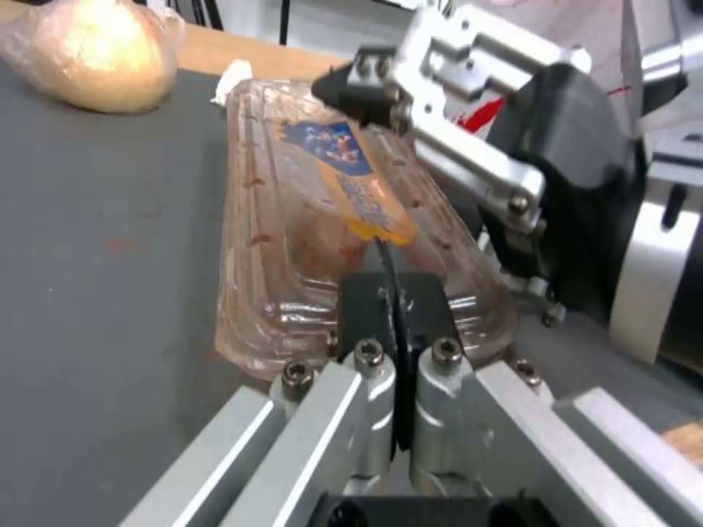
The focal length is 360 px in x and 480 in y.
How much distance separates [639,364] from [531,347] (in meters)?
0.065

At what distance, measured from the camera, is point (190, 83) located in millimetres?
343

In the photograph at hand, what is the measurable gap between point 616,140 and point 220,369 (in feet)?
0.451

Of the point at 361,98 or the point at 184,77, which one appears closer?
the point at 361,98

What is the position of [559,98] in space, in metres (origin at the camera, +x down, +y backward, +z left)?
(-0.035, -0.099, -0.058)

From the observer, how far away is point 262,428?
0.261 ft

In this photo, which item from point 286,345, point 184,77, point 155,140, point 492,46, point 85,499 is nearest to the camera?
point 85,499

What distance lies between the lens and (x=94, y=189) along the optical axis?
0.186 m

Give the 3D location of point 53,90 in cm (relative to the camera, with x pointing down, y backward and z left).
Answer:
(-8.7, -23.5, 19.7)

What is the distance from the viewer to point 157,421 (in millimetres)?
109

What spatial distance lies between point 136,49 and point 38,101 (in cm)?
6.8

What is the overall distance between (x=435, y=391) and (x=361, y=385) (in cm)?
1.8

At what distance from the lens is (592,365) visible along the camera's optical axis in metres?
0.176

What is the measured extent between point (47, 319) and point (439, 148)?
14.2cm

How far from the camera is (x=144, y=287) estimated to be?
0.481 feet

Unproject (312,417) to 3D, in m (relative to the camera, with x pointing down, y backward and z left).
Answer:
(0.024, -0.074, 0.008)

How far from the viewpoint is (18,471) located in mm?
92

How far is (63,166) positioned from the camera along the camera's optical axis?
7.61 inches

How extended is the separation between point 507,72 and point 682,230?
0.057 m

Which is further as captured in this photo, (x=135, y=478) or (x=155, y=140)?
(x=155, y=140)

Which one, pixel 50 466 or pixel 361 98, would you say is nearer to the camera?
pixel 50 466

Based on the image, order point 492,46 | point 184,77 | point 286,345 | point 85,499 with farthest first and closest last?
point 184,77, point 286,345, point 492,46, point 85,499

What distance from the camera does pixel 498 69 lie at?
11.4 centimetres
